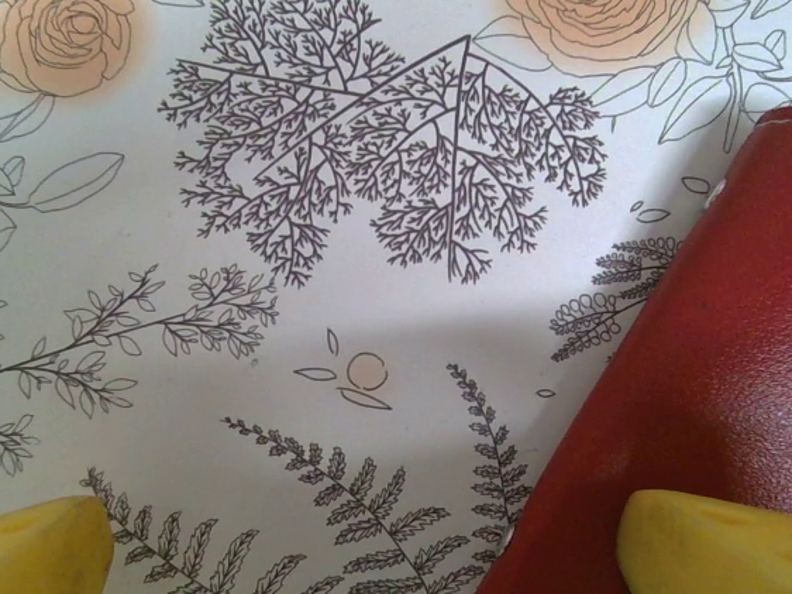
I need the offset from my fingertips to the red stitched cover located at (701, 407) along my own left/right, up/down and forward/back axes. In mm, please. right 53; up 19; forward 5
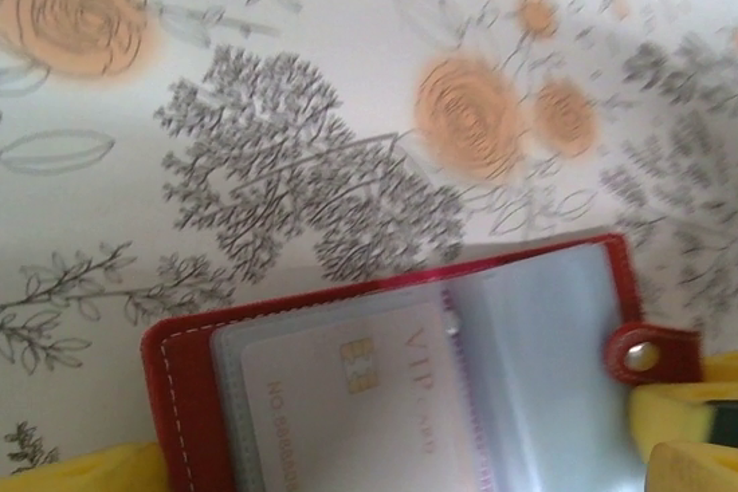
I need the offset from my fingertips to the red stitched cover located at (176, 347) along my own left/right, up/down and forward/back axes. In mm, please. left 51; up 11; forward 20
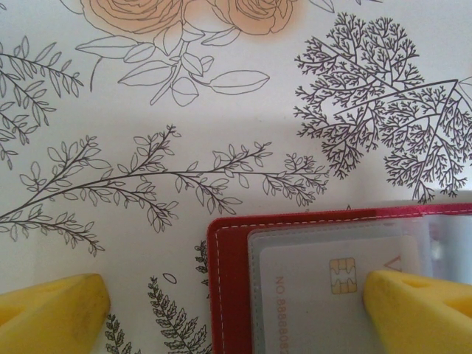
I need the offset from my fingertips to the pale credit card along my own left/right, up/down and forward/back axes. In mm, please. right 22; up 1; back 1
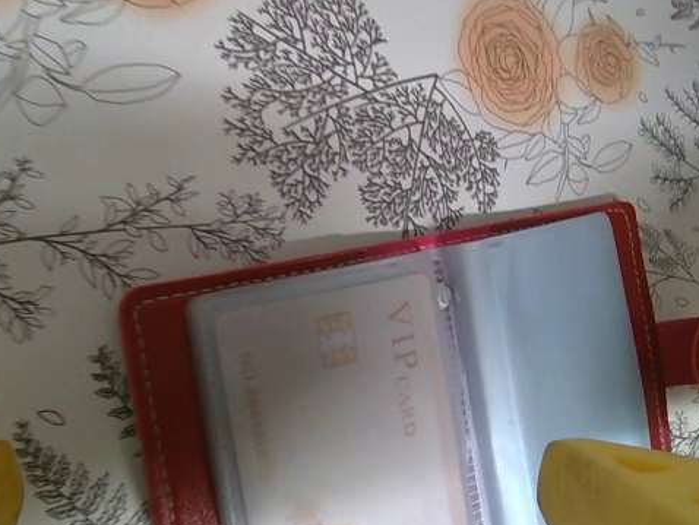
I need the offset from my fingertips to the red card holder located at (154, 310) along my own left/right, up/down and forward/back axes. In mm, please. left 29; up 12; forward 29
